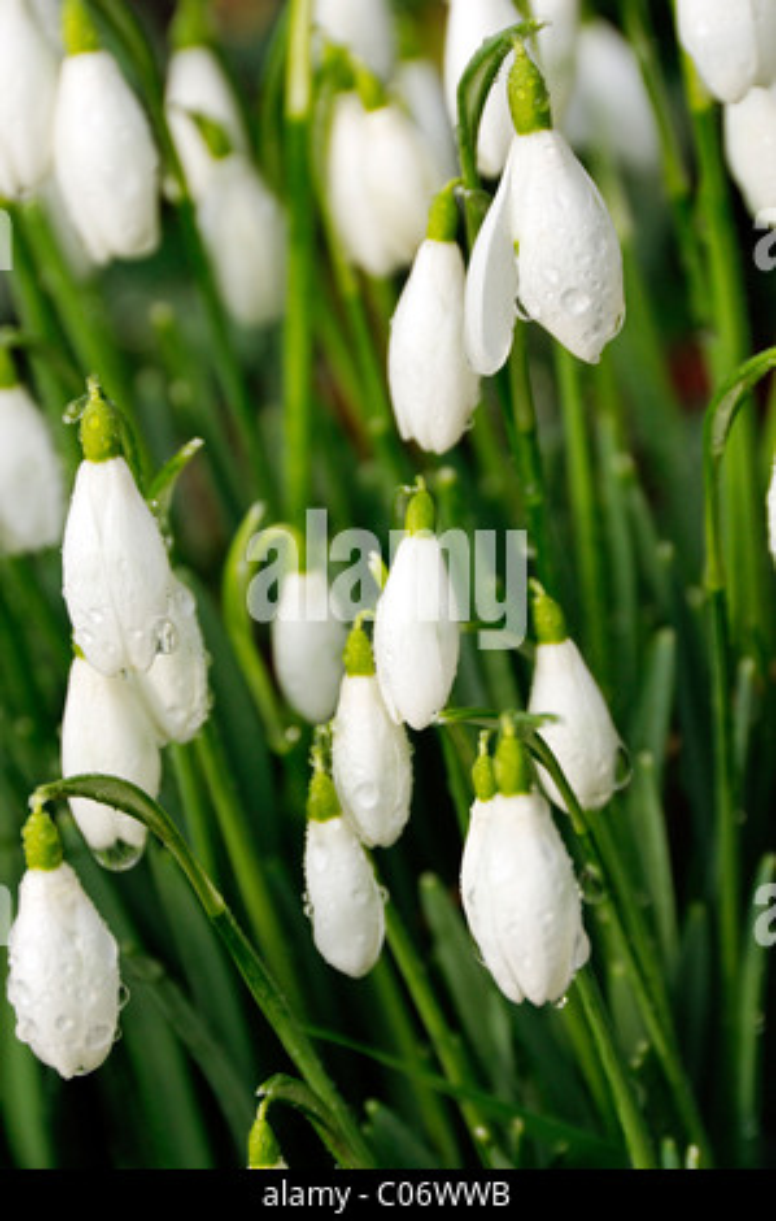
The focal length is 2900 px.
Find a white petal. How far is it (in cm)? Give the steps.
Location: (491, 284)
Edges: (484, 375), (515, 141)
Span in pixels = sqrt((515 - 484)^2 + (375 - 141)^2) = 236 px
Actual span: about 2.1 cm
Distance from the camera = focal length * actual span / span in pixels = 2900 * 2.1 / 236 = 25.8 cm
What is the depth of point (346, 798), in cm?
26.4
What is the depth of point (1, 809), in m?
0.326
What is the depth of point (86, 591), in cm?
25.6
